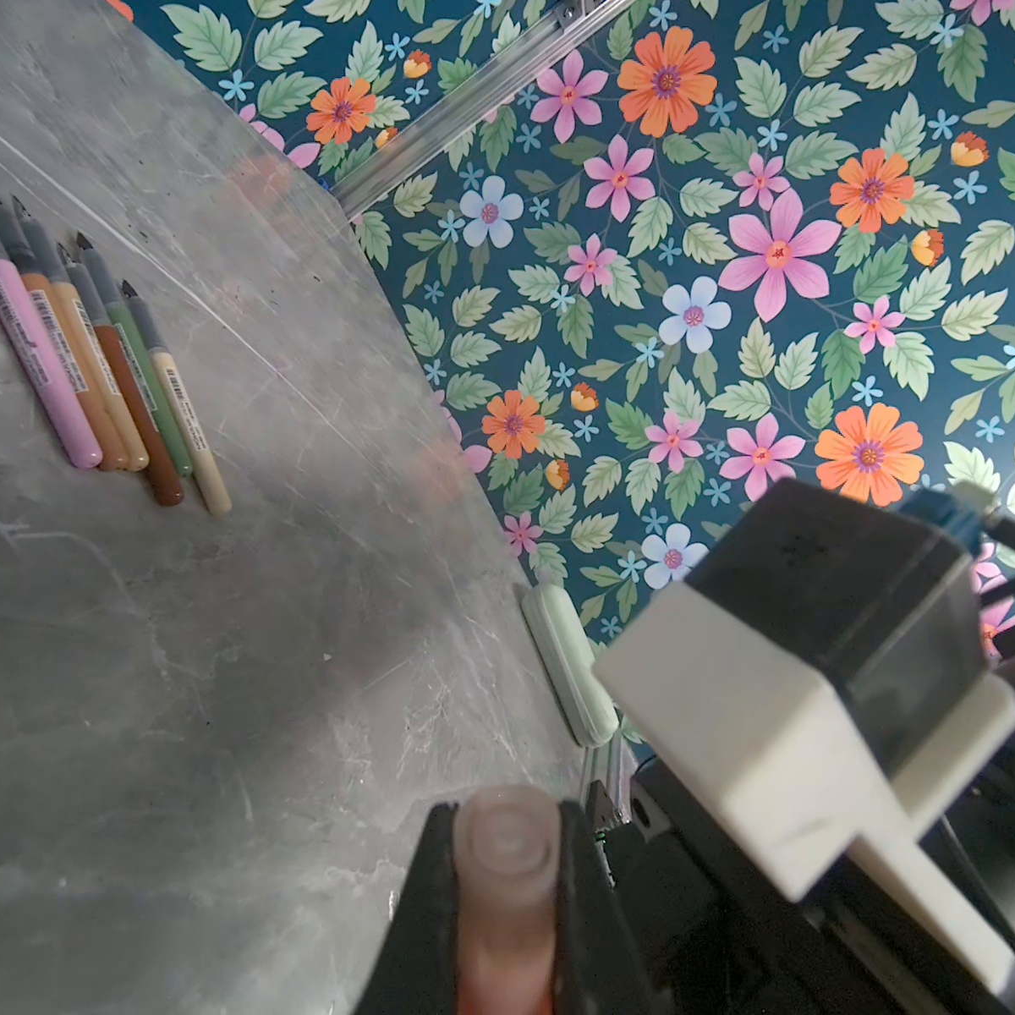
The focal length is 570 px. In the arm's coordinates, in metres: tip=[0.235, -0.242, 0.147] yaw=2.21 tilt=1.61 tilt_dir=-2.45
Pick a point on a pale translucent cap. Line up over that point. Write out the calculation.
Pale translucent cap: pixel (505, 923)
Where the gripper would land: (507, 842)
Error right in the image ≈ -0.013 m
Error up in the image ≈ -0.022 m
Image right, in the arm's axes = (cos(yaw), sin(yaw)) = (cos(2.21), sin(2.21)) = (-0.597, 0.803)
Image up, in the arm's axes = (-sin(yaw), cos(yaw)) = (-0.803, -0.597)
Move = error right × image right + error up × image up = -0.013 × (-0.597, 0.803) + (-0.022) × (-0.803, -0.597) = (0.025, 0.003) m
New position = tip + move = (0.235, -0.242) + (0.025, 0.003) = (0.260, -0.239) m
Length of the move = √(0.025² + 0.003²) = 0.025 m
Lined up already (within 0.02 m)? 0.025 ≥ 0.02, so no
